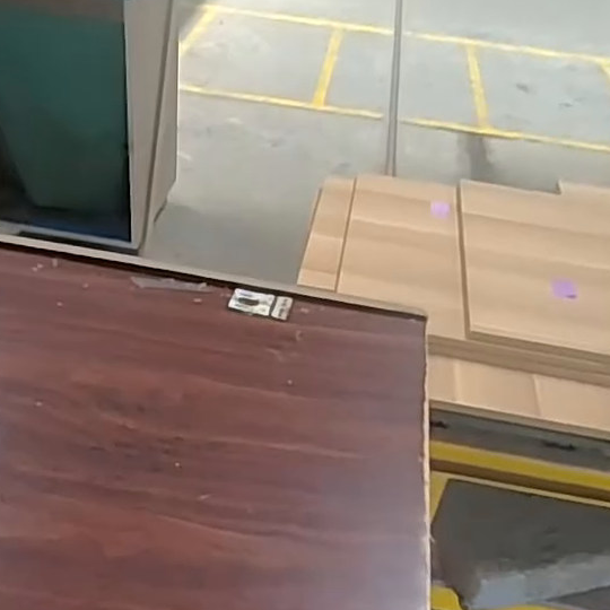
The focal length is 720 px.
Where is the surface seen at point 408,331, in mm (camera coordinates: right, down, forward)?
(125, 32, 894)

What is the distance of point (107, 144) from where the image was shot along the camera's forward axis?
7.026 feet

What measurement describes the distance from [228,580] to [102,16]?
5.622 ft

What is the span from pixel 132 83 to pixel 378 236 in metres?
0.99

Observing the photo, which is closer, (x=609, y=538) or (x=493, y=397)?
(x=493, y=397)

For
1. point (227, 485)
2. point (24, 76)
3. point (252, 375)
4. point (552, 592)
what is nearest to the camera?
point (227, 485)

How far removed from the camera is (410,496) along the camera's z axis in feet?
2.31

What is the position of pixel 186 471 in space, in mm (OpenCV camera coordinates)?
(-117, 164, 709)

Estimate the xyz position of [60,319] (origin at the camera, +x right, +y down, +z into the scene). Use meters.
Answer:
(-0.299, 0.017, 0.869)

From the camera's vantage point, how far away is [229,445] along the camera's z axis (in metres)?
0.74

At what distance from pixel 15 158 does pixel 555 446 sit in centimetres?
181.8

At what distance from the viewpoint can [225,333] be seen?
2.897 ft

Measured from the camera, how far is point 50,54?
6.611 ft

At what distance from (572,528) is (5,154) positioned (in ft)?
6.24

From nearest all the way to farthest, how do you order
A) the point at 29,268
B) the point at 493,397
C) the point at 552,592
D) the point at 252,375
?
the point at 252,375 → the point at 29,268 → the point at 493,397 → the point at 552,592

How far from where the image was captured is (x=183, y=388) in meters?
0.80

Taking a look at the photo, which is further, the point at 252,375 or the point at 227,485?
the point at 252,375

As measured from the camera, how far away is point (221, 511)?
2.225 ft

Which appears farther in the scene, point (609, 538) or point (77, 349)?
point (609, 538)

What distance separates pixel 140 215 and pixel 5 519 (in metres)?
1.72

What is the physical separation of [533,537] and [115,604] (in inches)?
37.91

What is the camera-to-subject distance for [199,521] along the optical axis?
662mm

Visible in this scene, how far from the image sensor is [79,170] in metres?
2.23
